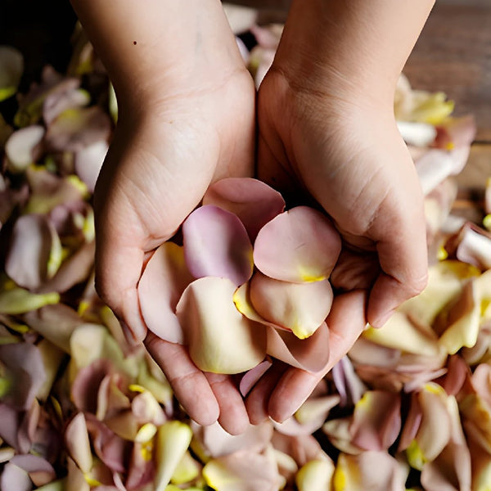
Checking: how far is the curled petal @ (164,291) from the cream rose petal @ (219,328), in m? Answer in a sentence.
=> Between the curled petal @ (164,291) and the cream rose petal @ (219,328), the distance is 0.034 metres.
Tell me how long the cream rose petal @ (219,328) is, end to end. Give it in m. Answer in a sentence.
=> The longest visible dimension of the cream rose petal @ (219,328) is 0.048 metres.
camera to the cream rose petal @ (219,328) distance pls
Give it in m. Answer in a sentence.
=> From the look of it, the cream rose petal @ (219,328) is 0.464 metres from the camera.
